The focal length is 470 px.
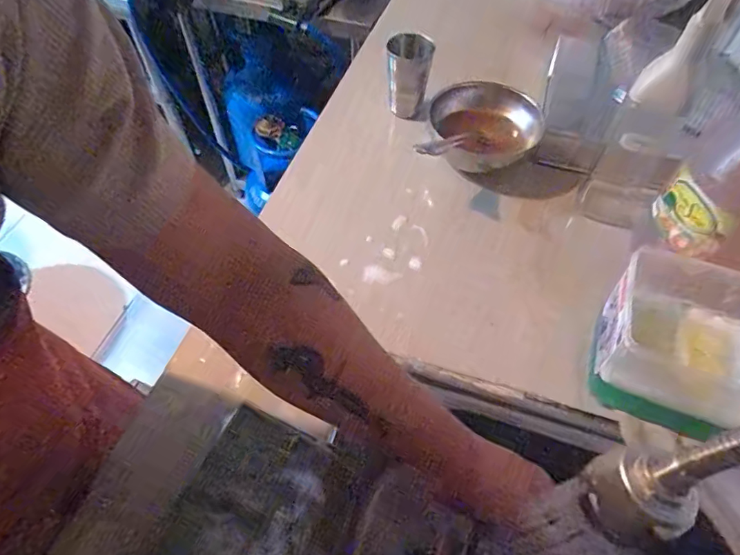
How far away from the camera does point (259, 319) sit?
0.337m

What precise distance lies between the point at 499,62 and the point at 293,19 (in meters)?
0.684

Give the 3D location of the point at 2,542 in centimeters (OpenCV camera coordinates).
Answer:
(-25.8, 18.6, 33.0)

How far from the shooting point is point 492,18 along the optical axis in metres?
1.378

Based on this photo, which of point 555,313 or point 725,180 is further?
point 555,313

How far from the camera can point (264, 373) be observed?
364mm

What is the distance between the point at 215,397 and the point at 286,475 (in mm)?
104

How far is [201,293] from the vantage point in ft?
1.066

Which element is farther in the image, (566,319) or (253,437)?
(566,319)

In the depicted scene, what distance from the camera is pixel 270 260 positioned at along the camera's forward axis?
0.331m

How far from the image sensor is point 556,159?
653 millimetres

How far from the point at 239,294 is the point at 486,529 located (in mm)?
272

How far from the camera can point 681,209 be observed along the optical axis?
451mm

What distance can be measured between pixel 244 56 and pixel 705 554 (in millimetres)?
1353

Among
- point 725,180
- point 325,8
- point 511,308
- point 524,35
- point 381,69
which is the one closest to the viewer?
point 725,180

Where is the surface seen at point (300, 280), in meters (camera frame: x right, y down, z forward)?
(-0.050, 0.002, 0.340)

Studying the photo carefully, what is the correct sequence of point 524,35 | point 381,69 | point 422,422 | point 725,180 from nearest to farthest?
point 422,422, point 725,180, point 381,69, point 524,35

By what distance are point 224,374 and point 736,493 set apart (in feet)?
1.600

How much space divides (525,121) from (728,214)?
29.3cm

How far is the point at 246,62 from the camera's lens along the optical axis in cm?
127.4

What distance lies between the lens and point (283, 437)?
43.6 cm

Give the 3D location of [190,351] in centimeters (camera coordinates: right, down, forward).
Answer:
(-18.1, 7.4, 47.4)

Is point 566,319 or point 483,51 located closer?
point 566,319
